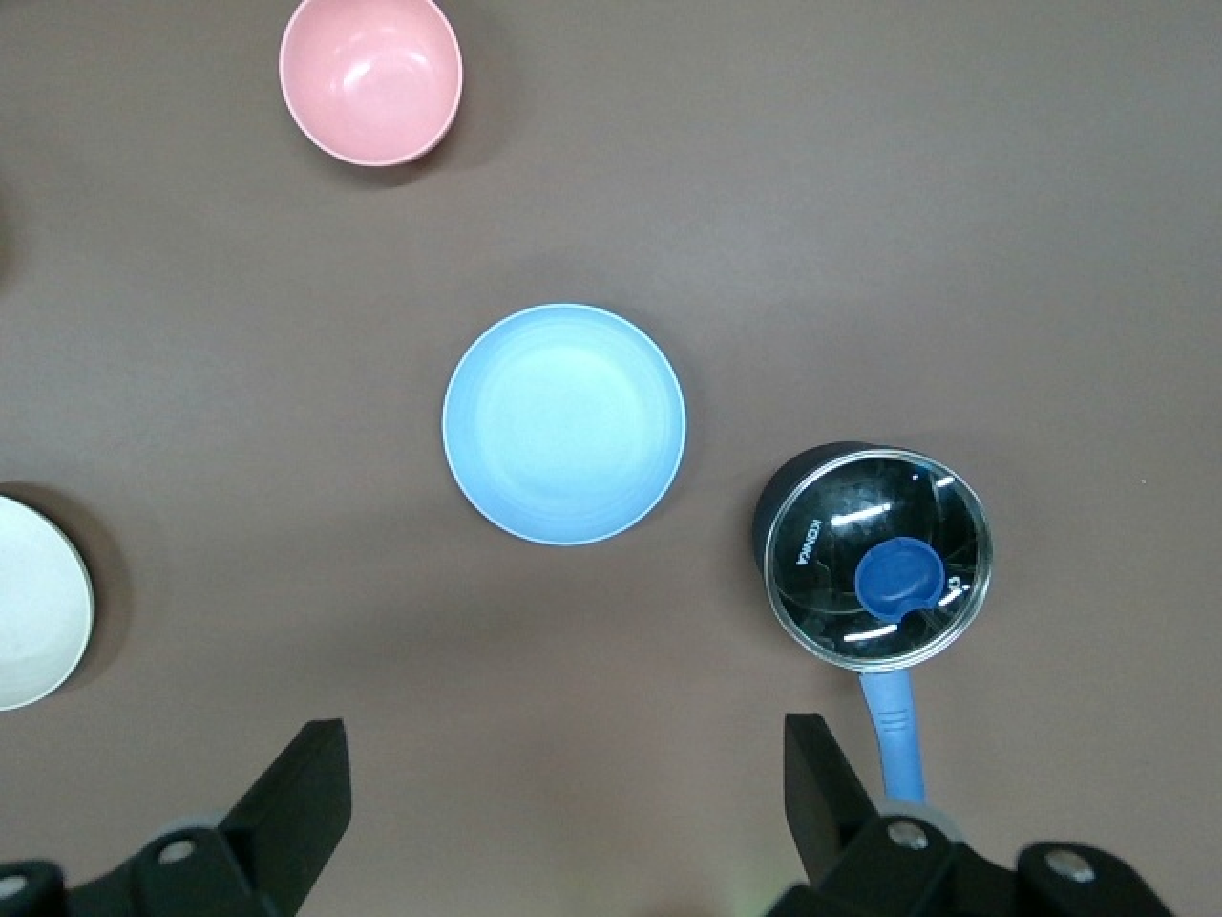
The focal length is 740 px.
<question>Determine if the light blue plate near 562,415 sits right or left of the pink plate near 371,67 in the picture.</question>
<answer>right</answer>
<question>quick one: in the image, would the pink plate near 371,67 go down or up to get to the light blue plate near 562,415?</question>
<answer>down</answer>
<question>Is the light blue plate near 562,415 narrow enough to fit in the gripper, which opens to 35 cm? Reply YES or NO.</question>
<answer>YES</answer>
